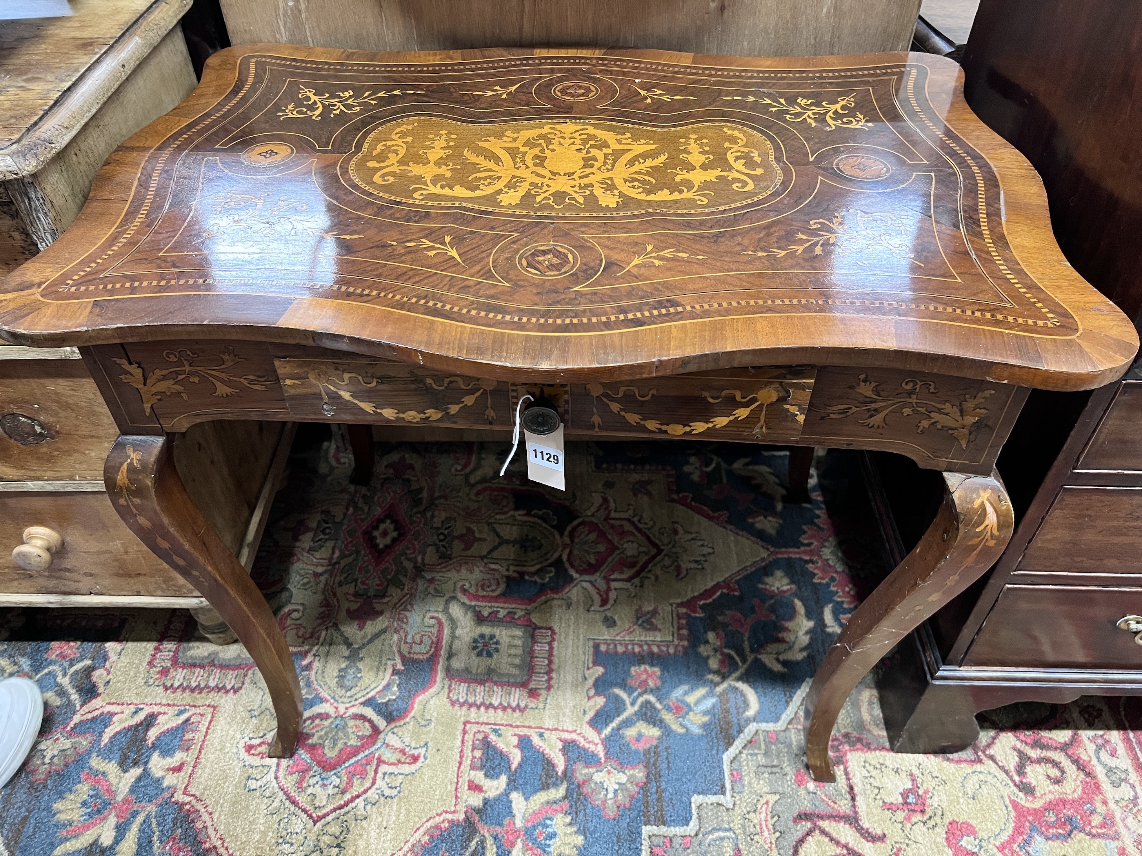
What's your best estimate of how long the table apron is?
0.818 meters
Any idea how far the white string tie at (x=515, y=430) is from the table apron at (x=582, y=408)?
0.064 meters
